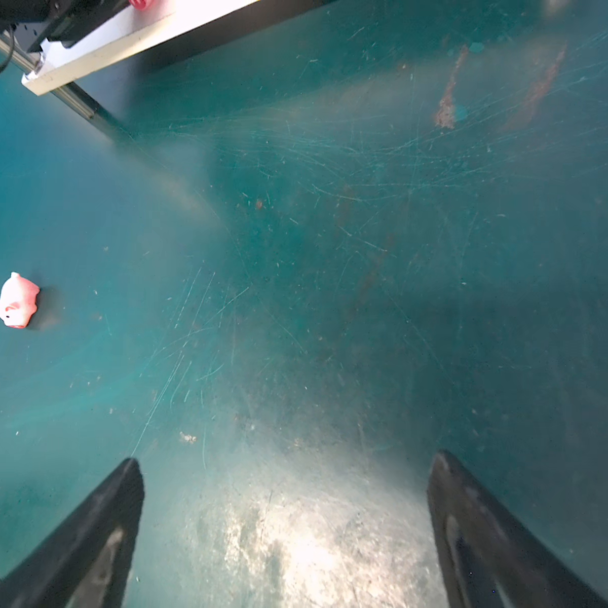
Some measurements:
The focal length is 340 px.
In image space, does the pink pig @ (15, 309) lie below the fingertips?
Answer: No.
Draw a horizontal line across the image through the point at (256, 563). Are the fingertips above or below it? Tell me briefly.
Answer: The fingertips appear above the point at (256, 563) in the image.
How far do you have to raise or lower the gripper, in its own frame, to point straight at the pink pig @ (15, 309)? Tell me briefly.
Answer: Move the gripper 3 inches down.
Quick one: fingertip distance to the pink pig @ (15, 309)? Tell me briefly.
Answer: Distance is 14 inches.
